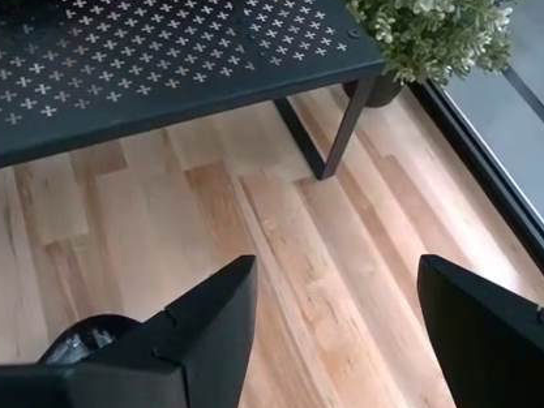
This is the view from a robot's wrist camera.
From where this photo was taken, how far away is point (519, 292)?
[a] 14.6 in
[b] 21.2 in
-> [a]
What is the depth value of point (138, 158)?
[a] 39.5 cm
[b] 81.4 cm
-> [a]
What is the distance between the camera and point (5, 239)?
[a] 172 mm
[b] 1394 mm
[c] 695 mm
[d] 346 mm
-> [d]
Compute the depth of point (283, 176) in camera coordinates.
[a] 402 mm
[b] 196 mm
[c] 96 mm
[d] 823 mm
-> [a]
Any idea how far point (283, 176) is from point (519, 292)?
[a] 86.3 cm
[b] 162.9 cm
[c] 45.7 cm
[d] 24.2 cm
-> [d]
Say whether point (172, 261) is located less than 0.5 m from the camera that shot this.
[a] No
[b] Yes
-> [b]
